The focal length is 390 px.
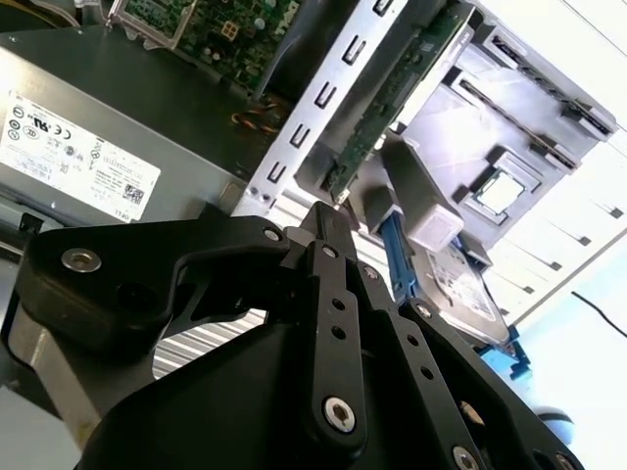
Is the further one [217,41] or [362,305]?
[217,41]

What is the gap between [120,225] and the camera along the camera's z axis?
0.274ft

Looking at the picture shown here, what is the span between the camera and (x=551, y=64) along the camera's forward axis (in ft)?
1.05

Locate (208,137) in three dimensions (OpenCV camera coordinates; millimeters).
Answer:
(-62, -57, 228)

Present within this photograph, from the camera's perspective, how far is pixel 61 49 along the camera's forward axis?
0.687ft

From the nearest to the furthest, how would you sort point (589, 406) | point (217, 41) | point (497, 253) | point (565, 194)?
point (217, 41)
point (565, 194)
point (497, 253)
point (589, 406)

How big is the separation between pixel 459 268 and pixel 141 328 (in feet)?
1.07

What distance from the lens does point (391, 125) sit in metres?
0.28

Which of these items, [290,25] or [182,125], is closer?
[290,25]

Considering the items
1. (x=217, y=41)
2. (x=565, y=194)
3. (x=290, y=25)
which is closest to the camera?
(x=290, y=25)

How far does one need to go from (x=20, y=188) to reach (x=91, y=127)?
6.2cm

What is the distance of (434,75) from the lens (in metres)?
0.26

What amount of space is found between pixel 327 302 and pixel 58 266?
0.06 metres

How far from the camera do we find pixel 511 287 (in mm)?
447

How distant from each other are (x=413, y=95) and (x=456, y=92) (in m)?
0.09

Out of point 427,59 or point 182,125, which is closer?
point 182,125

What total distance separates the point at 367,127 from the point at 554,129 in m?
0.18

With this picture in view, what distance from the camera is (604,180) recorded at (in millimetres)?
378

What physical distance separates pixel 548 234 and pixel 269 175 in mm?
349

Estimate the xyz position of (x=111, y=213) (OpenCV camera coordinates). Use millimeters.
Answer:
(-117, -12, 224)

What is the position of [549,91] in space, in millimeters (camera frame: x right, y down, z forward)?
(200, -121, 324)

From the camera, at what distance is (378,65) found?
0.32 meters

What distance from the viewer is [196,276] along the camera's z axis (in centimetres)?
9.5
